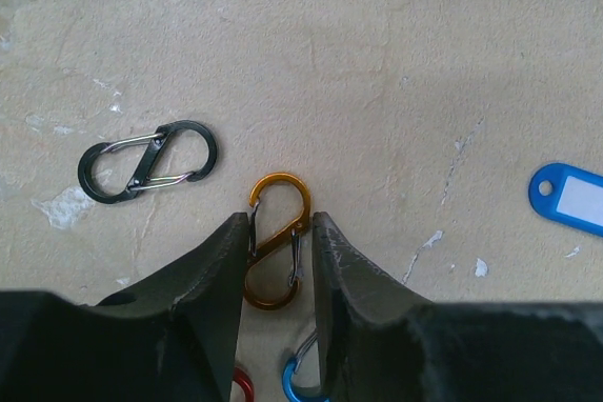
the black clip at column 140, row 181 how wide
I need it in centimeters. Reply in plain English. -> The span of the black clip at column 140, row 181 from edge to edge is 2.0 cm.
real length of the black clip at column 140, row 181? I need it in centimeters. Reply in plain English. -> Physically, the black clip at column 140, row 181 is about 5.1 cm in length.
distance the blue-tagged key at column 569, row 196 and the black clip at column 140, row 181
I need it in centimeters. Reply in plain English. -> Straight-line distance, the blue-tagged key at column 569, row 196 to the black clip at column 140, row 181: 16.0 cm.
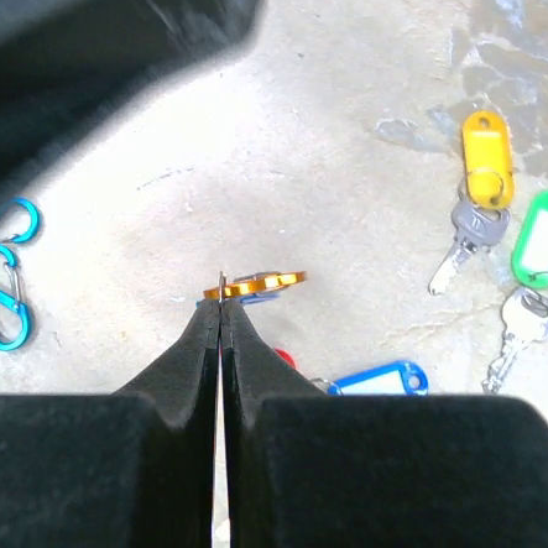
the yellow-tagged key at column 485, row 140 how wide
I need it in centimeters. Reply in plain English. -> The span of the yellow-tagged key at column 485, row 140 from edge to edge is 2.1 cm.
